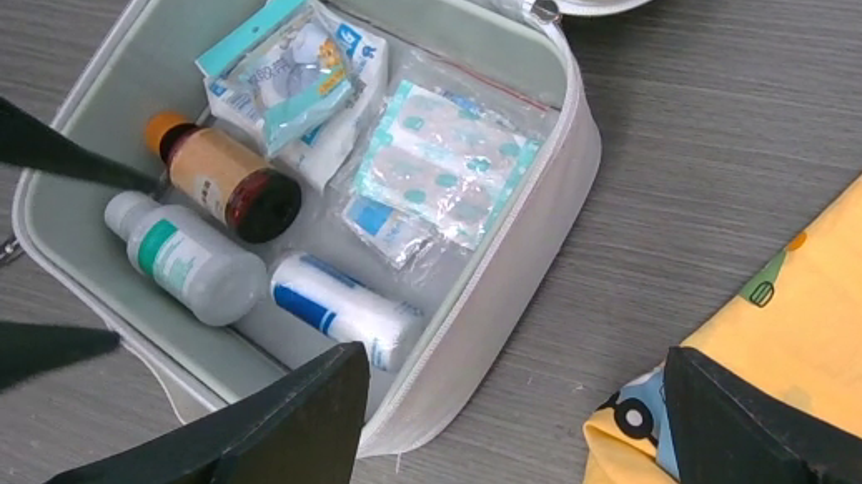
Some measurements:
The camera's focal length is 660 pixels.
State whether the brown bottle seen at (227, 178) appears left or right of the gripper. Should be left.
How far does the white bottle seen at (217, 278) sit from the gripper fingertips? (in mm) roughly 257 mm
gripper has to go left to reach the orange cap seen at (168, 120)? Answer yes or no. Yes.
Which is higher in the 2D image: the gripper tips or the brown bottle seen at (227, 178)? The brown bottle seen at (227, 178) is higher in the 2D image.
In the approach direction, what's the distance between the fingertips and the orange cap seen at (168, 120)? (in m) Around 0.240 m forward.
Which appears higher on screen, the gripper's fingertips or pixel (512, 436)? The gripper's fingertips are higher in the image.
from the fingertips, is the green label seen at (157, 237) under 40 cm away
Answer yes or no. Yes.
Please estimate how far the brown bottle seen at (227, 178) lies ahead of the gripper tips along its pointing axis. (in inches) About 7.5 in.
